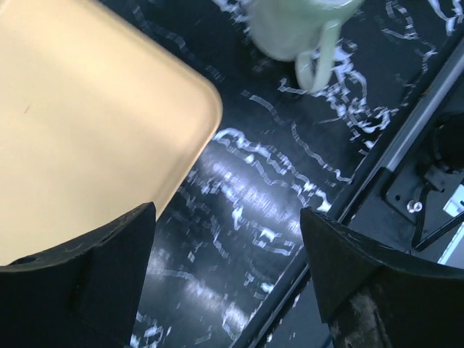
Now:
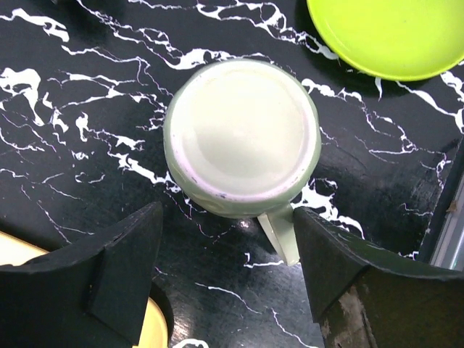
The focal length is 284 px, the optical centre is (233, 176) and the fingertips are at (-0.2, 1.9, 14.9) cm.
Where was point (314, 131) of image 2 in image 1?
out of view
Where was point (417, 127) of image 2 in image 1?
[420, 23]
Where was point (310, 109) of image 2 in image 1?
out of view
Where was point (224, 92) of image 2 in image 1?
out of view
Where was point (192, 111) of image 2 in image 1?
out of view
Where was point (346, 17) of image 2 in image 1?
out of view
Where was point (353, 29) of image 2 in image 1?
out of view
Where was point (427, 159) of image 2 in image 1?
[419, 47]
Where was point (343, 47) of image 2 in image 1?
out of view
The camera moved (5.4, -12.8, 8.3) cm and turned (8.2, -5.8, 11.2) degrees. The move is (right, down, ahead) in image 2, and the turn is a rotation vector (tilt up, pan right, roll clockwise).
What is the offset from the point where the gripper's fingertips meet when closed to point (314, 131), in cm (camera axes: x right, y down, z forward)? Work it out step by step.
Match in image 1: out of view, so can't triangulate
Estimated depth ≈ 13.8 cm
Right of the camera = (x - centre x) * depth / focal length = (314 - 233) * 13.8 / 284 = 3.9 cm
Down from the camera = (y - centre y) * depth / focal length = (131 - 176) * 13.8 / 284 = -2.2 cm
From the fingertips = (right, down, depth) - fingertips = (3.9, -2.2, 13.8) - (-0.2, 1.9, 14.9) = (4.1, -4.1, -1.1) cm
Between the fingers? no
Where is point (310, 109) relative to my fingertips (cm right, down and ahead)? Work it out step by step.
Match in image 1: out of view, so can't triangulate
Estimated depth ≈ 13.9 cm
Right of the camera = (x - centre x) * depth / focal length = (310 - 233) * 13.9 / 284 = 3.8 cm
Down from the camera = (y - centre y) * depth / focal length = (109 - 176) * 13.9 / 284 = -3.3 cm
From the fingertips = (right, down, depth) - fingertips = (3.8, -3.3, 13.9) - (-0.2, 1.9, 14.9) = (4.0, -5.2, -1.0) cm
Between the fingers? no
